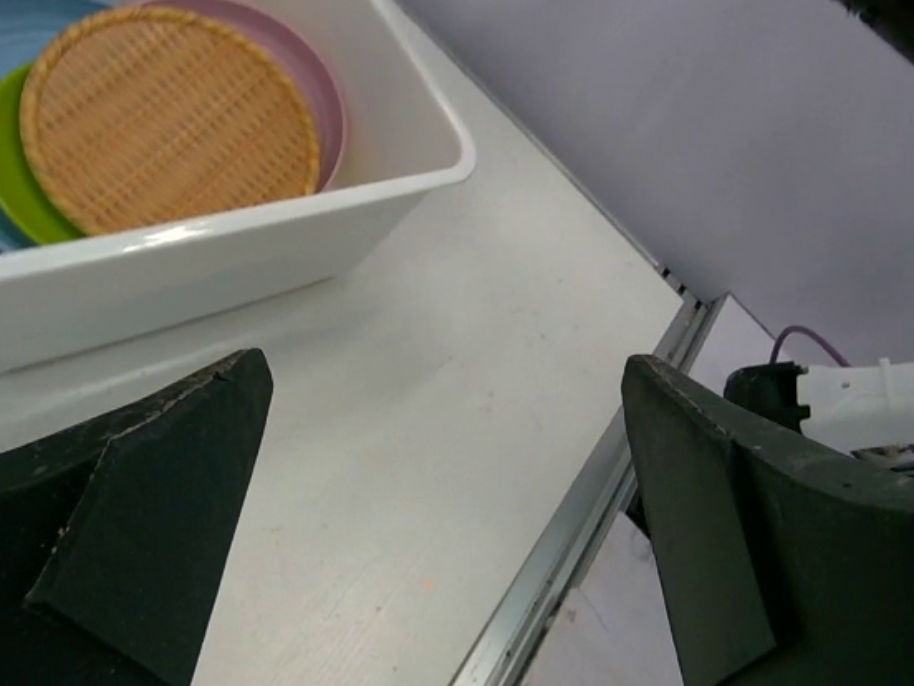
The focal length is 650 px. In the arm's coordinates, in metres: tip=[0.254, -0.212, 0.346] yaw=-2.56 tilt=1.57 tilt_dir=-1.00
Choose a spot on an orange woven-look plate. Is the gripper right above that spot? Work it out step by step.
Orange woven-look plate: at (159, 118)
Where the gripper would land: (181, 633)
Error right in the picture ≈ -0.107 m
Error up in the picture ≈ 0.268 m
Picture right, in the arm's axes = (cos(yaw), sin(yaw)) = (cos(-2.56), sin(-2.56)) = (-0.836, -0.549)
Picture up, in the arm's axes = (-sin(yaw), cos(yaw)) = (0.549, -0.836)
Move = error right × picture right + error up × picture up = -0.107 × (-0.836, -0.549) + 0.268 × (0.549, -0.836) = (0.237, -0.165) m
New position = tip + move = (0.254, -0.212) + (0.237, -0.165) = (0.491, -0.377) m
Length of the move = √(0.237² + (-0.165)²) = 0.289 m
Lined up (within 0.02 m)? 0.289 ≥ 0.02, so no
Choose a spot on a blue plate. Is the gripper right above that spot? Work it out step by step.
Blue plate: at (2, 27)
Where the gripper would land: (181, 633)
Error right in the picture ≈ -0.202 m
Error up in the picture ≈ 0.280 m
Picture right, in the arm's axes = (cos(yaw), sin(yaw)) = (cos(-2.56), sin(-2.56)) = (-0.836, -0.549)
Picture up, in the arm's axes = (-sin(yaw), cos(yaw)) = (0.549, -0.836)
Move = error right × picture right + error up × picture up = -0.202 × (-0.836, -0.549) + 0.280 × (0.549, -0.836) = (0.323, -0.123) m
New position = tip + move = (0.254, -0.212) + (0.323, -0.123) = (0.577, -0.335) m
Length of the move = √(0.323² + (-0.123)²) = 0.346 m
Lined up (within 0.02 m)? 0.346 ≥ 0.02, so no
